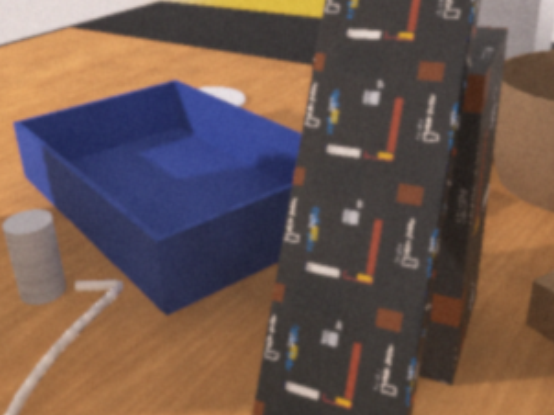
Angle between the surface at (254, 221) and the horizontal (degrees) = 90
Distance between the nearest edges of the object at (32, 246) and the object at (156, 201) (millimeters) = 37
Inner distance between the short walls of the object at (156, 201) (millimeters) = 268
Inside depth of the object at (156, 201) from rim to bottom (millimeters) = 53
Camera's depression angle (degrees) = 29
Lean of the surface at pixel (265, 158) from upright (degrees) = 1
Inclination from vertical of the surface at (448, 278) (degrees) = 0
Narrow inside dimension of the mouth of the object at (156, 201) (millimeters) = 169
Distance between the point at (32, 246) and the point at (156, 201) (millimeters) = 152
